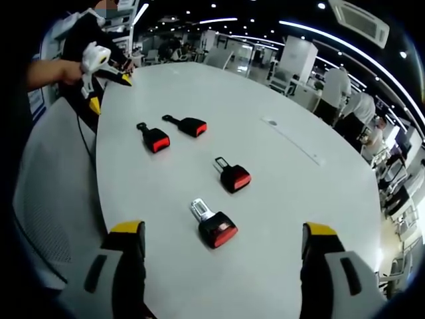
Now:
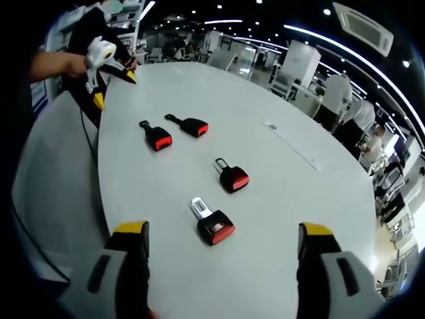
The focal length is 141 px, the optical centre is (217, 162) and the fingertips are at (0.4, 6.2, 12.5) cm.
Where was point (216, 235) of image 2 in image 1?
[218, 238]
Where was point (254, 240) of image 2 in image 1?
[257, 241]
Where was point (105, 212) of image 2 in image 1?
[104, 217]
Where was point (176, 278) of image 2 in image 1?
[178, 282]
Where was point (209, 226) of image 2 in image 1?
[210, 229]
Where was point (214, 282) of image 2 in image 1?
[217, 285]
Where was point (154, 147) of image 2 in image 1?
[152, 149]
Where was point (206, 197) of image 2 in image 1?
[207, 198]
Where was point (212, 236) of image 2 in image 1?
[214, 239]
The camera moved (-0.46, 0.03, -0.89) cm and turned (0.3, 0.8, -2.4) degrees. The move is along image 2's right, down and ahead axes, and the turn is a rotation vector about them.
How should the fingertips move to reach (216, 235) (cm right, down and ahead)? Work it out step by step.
Same point in image 1: (218, 238)
Lens distortion: small
Corrected for the turn = (218, 238) rotated by (-0.3, -0.8, 2.4) degrees = (213, 239)
Shift in y = 239 - 235 = 4 px, too small to triangulate
Estimated depth: about 19.2 cm
Right of the camera: about -0.2 cm
Down from the camera: about 11.0 cm
Offset = (right, down, depth) - fingertips = (-0.2, 11.0, 19.2) - (0.4, 6.2, 12.5) = (-0.6, 4.8, 6.7) cm
If I closed now, would that point be between the fingertips? no
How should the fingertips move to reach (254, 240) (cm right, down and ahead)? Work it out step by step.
Same point in image 1: (257, 241)
Lens distortion: too large to triangulate
Estimated depth: about 21.8 cm
Right of the camera: about 6.5 cm
Down from the camera: about 14.0 cm
Offset = (right, down, depth) - fingertips = (6.5, 14.0, 21.8) - (0.4, 6.2, 12.5) = (6.1, 7.8, 9.3) cm
If I closed now, would that point be between the fingertips? no
